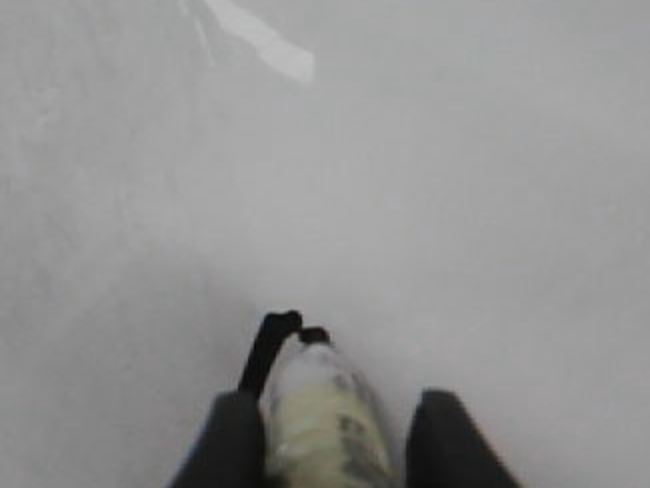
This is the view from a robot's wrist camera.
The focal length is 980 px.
which one is more distant the spot at x=123, y=481 or the spot at x=595, y=399
1) the spot at x=595, y=399
2) the spot at x=123, y=481
2
How far off is the spot at x=99, y=65 from the spot at x=349, y=49?
1) 37 mm
2) 139 mm
3) 58 mm
4) 90 mm
3
Quick one: depth of the spot at x=349, y=49?
1) 44 mm
2) 89 mm
3) 180 mm
4) 367 mm
3
